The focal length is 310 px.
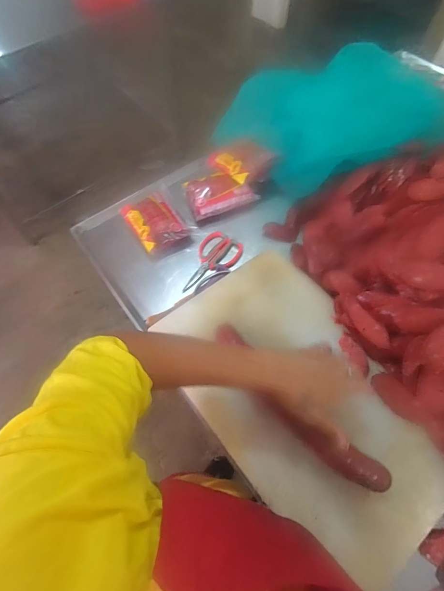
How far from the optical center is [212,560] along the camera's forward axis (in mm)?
201

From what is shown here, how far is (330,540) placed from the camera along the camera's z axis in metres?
0.392

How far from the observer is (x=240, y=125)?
2.222ft

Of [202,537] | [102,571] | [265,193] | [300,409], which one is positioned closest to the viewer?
[102,571]

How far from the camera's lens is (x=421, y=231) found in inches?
18.74

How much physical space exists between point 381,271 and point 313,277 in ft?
0.357

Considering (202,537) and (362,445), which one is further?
(362,445)

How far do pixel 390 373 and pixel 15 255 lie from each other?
1.853 metres

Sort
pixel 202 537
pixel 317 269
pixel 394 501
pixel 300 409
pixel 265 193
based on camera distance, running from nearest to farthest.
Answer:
pixel 202 537 → pixel 300 409 → pixel 394 501 → pixel 317 269 → pixel 265 193

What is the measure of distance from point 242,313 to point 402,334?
0.781ft

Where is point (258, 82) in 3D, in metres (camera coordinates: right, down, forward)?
(0.073, -0.439, 0.637)

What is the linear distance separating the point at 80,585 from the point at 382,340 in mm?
458

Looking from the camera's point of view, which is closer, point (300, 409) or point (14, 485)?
point (14, 485)

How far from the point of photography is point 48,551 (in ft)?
0.463

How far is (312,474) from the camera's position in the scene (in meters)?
0.426

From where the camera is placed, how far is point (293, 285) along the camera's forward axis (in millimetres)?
559

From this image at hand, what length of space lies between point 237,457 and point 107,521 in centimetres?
29.6

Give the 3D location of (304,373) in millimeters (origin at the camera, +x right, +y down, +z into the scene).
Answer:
(97, 92, 374)

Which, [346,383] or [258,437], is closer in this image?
[346,383]

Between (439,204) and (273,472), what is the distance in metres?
0.471

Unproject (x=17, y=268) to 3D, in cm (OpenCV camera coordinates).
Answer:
(-111.5, -15.0, 162.0)

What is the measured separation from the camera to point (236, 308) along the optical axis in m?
0.526

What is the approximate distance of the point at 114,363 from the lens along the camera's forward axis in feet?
0.965
